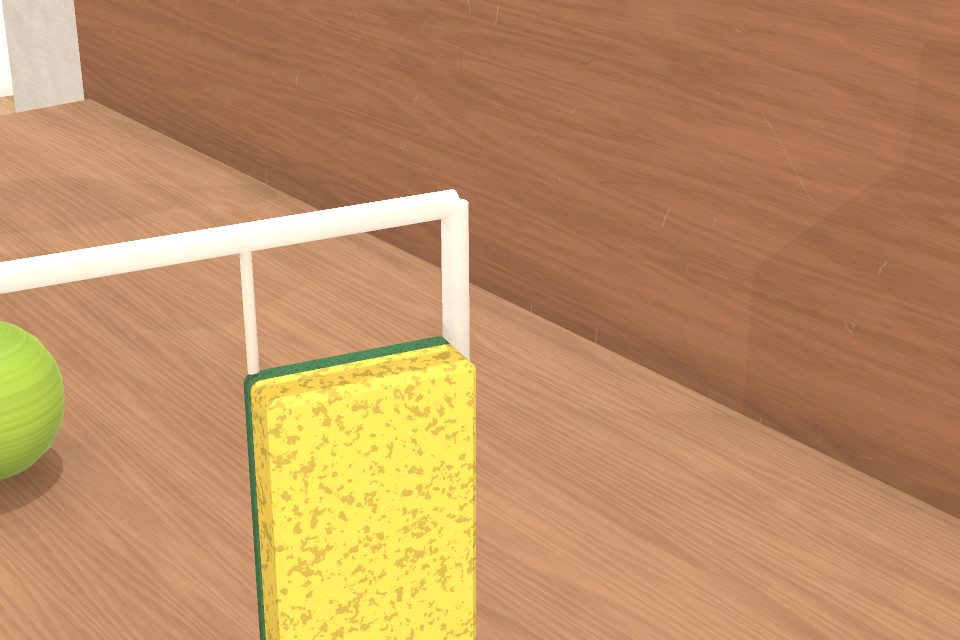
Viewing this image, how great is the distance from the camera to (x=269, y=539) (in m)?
0.498

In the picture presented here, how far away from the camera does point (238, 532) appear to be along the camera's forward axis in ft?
2.312

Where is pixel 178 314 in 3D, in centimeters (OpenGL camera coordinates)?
(-17.7, 0.3, -92.9)

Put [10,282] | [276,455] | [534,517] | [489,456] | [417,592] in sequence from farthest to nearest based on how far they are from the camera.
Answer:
1. [489,456]
2. [534,517]
3. [417,592]
4. [276,455]
5. [10,282]

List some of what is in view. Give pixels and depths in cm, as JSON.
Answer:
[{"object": "sponge", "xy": [365, 495], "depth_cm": 50.0}]

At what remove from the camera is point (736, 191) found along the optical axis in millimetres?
771

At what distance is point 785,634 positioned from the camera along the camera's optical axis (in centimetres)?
63.2

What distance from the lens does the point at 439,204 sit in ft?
1.632

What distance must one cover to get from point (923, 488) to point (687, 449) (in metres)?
0.114

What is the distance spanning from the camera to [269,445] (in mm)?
480

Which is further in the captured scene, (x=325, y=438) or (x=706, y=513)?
(x=706, y=513)

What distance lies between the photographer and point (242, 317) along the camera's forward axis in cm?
92.5

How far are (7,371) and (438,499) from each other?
28.6 cm

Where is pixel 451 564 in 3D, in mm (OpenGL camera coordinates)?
(-9, -81, -525)

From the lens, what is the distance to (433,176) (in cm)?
97.4

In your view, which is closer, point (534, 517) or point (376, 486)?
point (376, 486)

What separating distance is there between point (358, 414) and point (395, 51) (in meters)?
0.523

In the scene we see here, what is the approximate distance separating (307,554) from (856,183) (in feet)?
1.104
